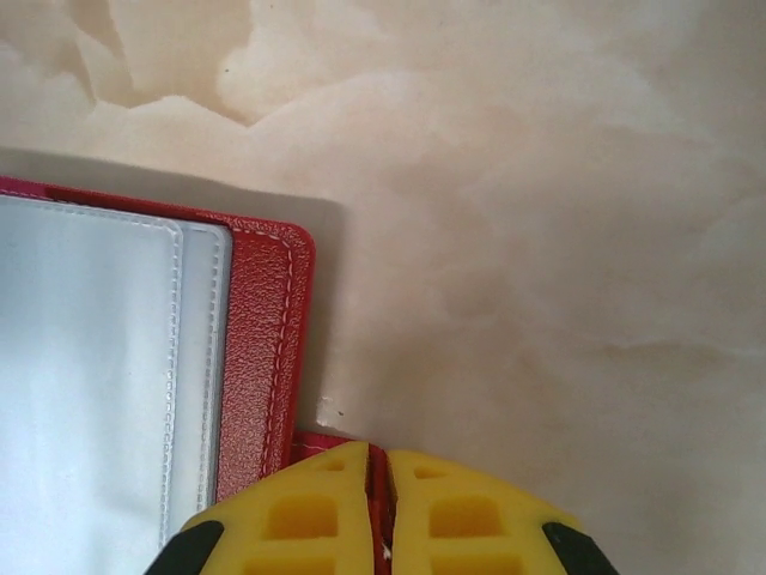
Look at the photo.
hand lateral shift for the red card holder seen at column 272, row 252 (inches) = left 0.9
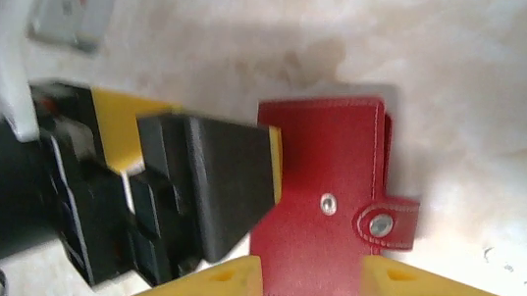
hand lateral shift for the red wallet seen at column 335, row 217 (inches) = right 0.5
